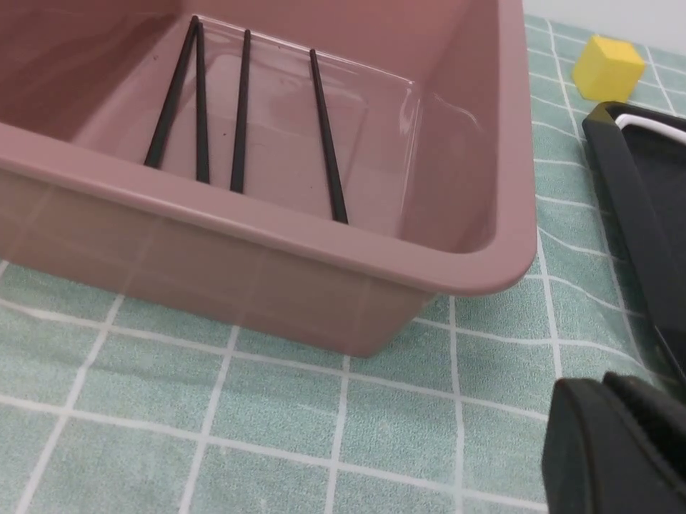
From the camera's point of view, is the container located at (210, 272) more than 20in away?

no

Give the depth of pixel (71, 441) relative to the camera. (in inches)

8.4in

From the camera, how far is pixel (470, 121) (inches)?

11.7in

Estimate the camera's range to pixel (447, 380). (in inches)

10.6in

distance camera pixel (634, 390)
(in inches)

4.2in

What is the true 3D distance from pixel (290, 83) to the container located at (210, 272) (inches)?

8.1in

Compute the norm of the vector from pixel (634, 390) to pixel (447, 380). (in inches)

6.5in

